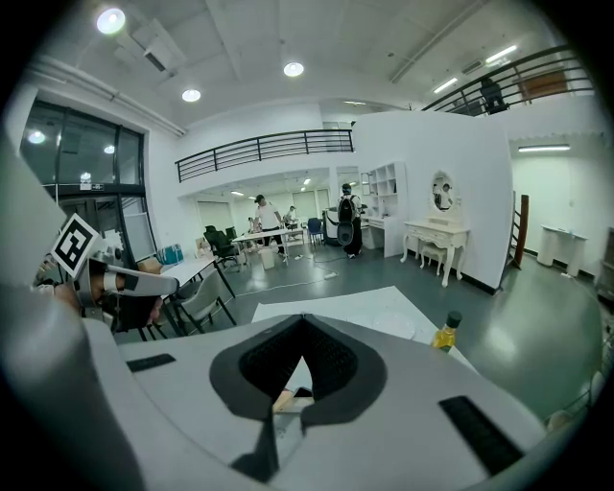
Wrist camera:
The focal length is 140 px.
(1) Estimate the distance from the camera to the plate at pixel column 394, row 326. Report lengths in feet.
Solution: The camera sees the plate at pixel column 394, row 326 at a depth of 1.5ft.
(2) Estimate the distance from the camera to the spot at column 247, row 161. Report lengths in feet.
Solution: The camera sees the spot at column 247, row 161 at a depth of 12.7ft.
(3) Estimate the distance from the camera to the spot at column 236, row 317. Report lengths in feet.
Solution: The camera sees the spot at column 236, row 317 at a depth of 5.6ft.
(4) Estimate the distance from the camera to the table at pixel column 332, row 306. Report lengths in feet.
Solution: The camera sees the table at pixel column 332, row 306 at a depth of 2.1ft.
(5) Estimate the distance from the camera to the spot at column 306, row 208. Report lengths in feet.
Solution: The camera sees the spot at column 306, row 208 at a depth of 16.3ft.
(6) Estimate the distance from the camera to the spot at column 417, row 240. Report lengths in feet.
Solution: The camera sees the spot at column 417, row 240 at a depth of 7.3ft.
(7) closer one? the spot at column 216, row 244 / the spot at column 413, row 165
Solution: Of the two, the spot at column 216, row 244 and the spot at column 413, row 165, the one nearest the camera is the spot at column 413, row 165.
